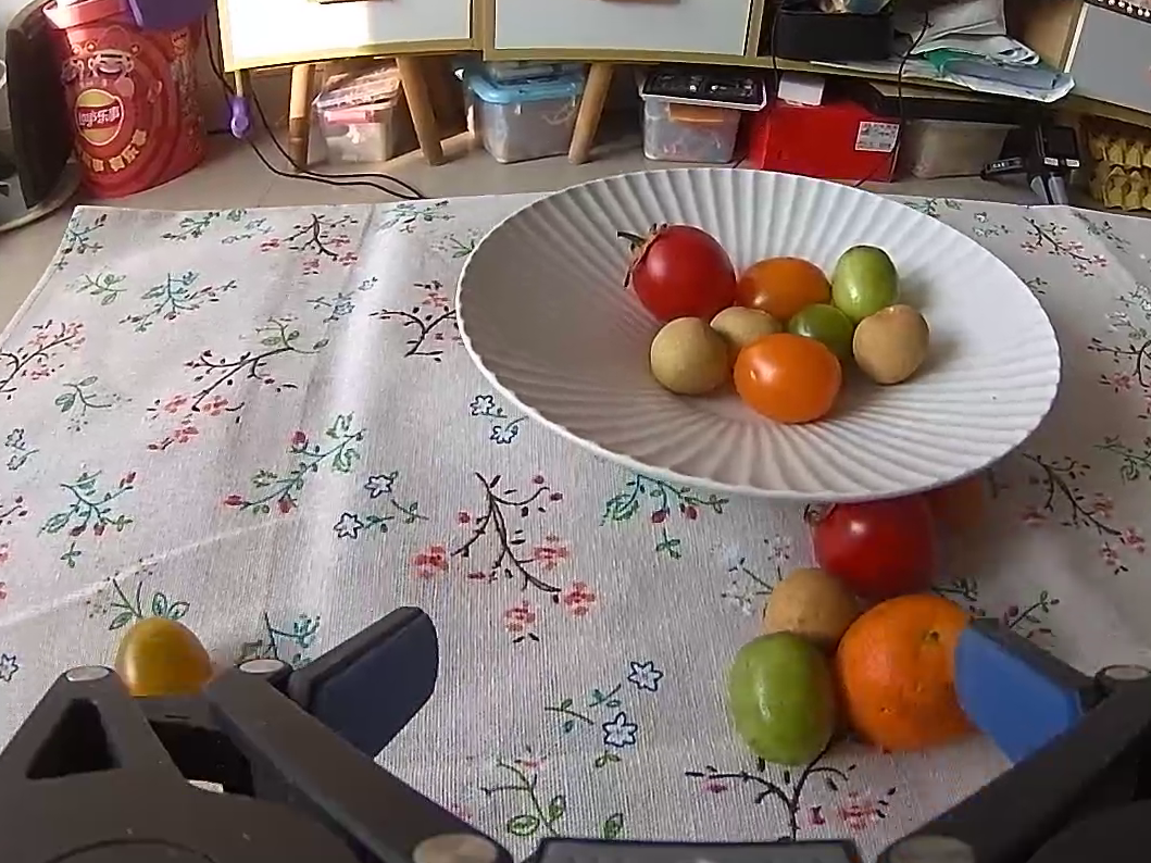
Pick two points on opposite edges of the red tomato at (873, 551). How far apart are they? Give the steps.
Physical size ≈ 3.5 cm
Endpoints: (815, 558), (936, 544)
Size in pixels = √((936 − 815)² + (558 − 544)²) = 122 px
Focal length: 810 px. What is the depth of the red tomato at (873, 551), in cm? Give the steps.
Distance = focal length × physical size ÷ size in pixels = 810 × 3.5 ÷ 122 = 23.2 cm
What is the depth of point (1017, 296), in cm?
28.8
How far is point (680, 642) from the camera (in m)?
0.22
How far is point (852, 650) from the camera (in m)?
0.19
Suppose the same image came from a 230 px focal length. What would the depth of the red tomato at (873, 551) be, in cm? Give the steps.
Distance = focal length × physical size ÷ size in pixels = 230 × 3.5 ÷ 122 = 6.6 cm
